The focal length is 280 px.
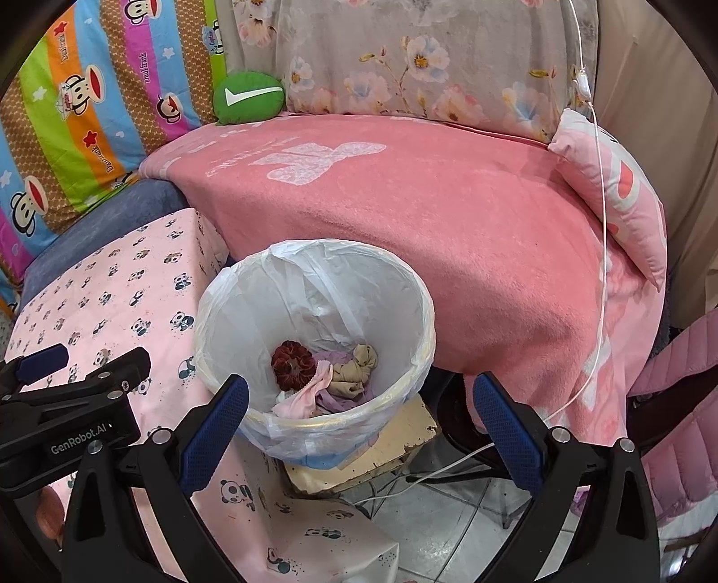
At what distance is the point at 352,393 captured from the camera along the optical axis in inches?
15.54

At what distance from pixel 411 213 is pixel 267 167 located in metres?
0.313

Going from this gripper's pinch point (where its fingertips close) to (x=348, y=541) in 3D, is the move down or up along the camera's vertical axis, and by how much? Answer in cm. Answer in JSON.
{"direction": "down", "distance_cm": 19.3}

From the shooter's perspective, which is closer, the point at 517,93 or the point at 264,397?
the point at 264,397

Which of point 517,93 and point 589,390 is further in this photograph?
point 517,93

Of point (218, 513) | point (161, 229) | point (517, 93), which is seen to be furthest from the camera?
point (517, 93)

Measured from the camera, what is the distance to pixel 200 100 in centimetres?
85.7

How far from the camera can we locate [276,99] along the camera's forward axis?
3.219 ft

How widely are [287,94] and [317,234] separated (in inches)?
41.29

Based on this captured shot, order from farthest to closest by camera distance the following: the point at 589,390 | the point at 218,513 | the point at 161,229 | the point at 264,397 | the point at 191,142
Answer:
the point at 191,142 > the point at 161,229 > the point at 264,397 > the point at 589,390 > the point at 218,513

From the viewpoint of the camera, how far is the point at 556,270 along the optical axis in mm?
272

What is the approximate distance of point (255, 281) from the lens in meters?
0.333

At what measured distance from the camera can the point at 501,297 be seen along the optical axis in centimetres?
27.4

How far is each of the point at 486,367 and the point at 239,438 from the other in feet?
1.028

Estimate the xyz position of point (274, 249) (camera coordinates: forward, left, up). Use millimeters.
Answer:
(325, 105, 65)

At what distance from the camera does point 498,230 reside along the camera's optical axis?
1.056 ft

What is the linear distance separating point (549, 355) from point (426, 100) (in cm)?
86.2

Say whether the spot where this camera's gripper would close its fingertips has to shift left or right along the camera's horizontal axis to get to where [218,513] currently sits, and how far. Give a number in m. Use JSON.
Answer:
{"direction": "left", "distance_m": 0.109}

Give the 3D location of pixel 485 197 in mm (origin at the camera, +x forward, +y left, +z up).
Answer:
(380, -194, 162)

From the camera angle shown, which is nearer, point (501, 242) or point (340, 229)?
point (501, 242)

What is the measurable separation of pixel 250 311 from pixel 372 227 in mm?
189

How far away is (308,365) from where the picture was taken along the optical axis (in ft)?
1.355

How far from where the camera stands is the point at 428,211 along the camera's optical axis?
350 millimetres

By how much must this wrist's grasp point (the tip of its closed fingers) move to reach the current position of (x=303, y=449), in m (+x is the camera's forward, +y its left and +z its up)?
(0.091, 0.053, -0.095)

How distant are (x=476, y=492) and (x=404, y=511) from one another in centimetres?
24.8

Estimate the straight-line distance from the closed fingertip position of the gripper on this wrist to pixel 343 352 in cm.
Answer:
32.1

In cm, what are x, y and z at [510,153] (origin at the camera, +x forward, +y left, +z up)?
(54.3, -37.1, 36.8)
